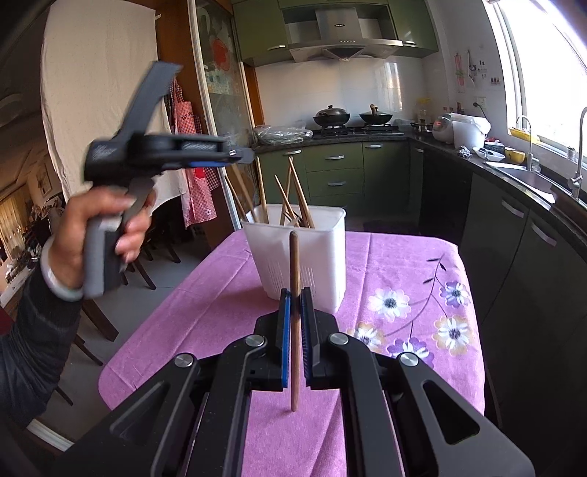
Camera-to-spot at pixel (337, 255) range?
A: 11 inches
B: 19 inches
A: 11 inches

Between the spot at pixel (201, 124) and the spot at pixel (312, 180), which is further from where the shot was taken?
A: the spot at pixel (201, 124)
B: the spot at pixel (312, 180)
B: the spot at pixel (312, 180)

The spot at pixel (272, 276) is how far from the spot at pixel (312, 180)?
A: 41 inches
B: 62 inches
B: 62 inches

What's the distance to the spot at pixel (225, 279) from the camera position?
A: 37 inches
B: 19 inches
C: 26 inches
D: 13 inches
B: 19 inches

